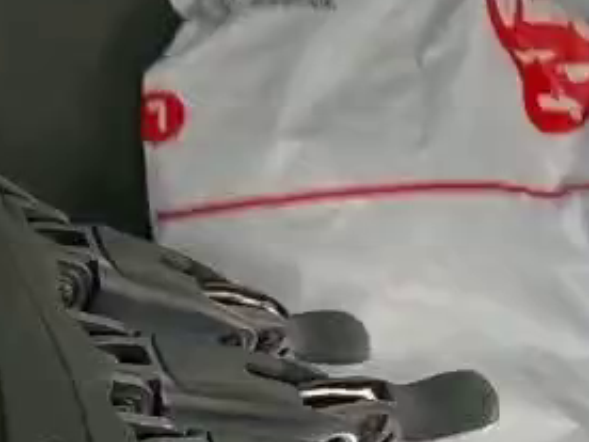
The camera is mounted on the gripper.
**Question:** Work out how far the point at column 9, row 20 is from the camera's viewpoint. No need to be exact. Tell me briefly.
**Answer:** It's about 29 cm away.

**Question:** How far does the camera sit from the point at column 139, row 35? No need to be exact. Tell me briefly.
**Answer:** Its depth is about 33 cm.

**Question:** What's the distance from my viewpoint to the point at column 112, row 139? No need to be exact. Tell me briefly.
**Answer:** 33 cm from the camera.

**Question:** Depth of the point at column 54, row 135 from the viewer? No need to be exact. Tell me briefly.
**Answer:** Close to 31 cm.

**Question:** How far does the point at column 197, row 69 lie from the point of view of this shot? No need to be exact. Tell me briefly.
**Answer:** Depth: 32 cm.

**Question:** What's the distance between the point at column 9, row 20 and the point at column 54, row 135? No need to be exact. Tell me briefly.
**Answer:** approx 4 cm

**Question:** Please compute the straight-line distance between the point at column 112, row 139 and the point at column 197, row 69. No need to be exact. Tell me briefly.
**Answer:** Around 4 cm, point to point.

